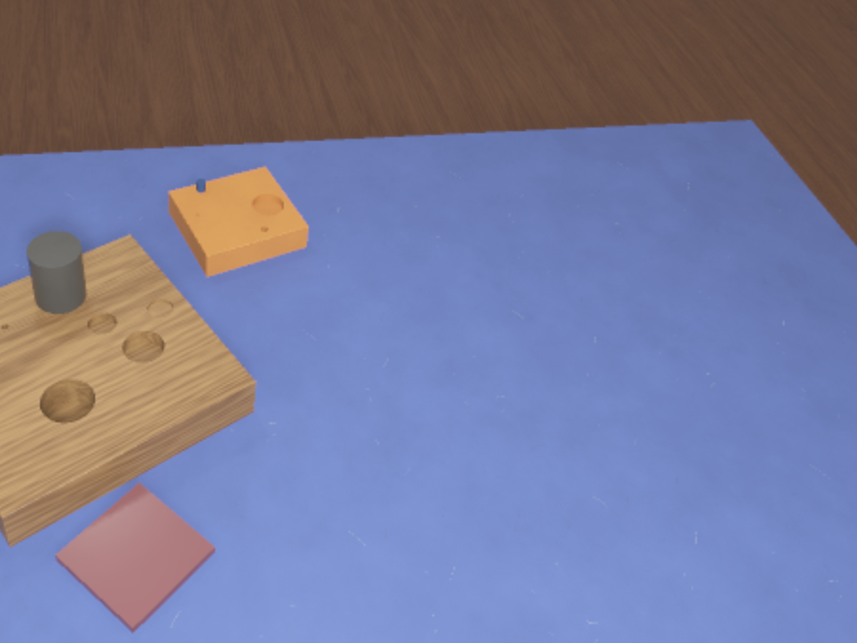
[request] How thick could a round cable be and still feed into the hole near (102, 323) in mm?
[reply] around 23 millimetres
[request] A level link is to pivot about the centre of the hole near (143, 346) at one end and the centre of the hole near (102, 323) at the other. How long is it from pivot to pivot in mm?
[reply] around 42 millimetres
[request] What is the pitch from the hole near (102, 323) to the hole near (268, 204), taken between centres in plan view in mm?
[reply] around 216 millimetres
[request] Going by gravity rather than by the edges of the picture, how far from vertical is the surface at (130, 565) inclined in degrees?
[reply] around 90 deg
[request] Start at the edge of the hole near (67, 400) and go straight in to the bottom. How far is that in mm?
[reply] around 30 millimetres
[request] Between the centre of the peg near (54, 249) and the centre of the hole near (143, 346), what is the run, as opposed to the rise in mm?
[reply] around 90 millimetres
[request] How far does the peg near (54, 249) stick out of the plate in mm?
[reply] around 54 millimetres
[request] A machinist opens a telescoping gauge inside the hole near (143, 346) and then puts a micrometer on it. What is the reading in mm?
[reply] around 33 millimetres
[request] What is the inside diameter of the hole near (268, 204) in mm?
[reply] around 31 millimetres
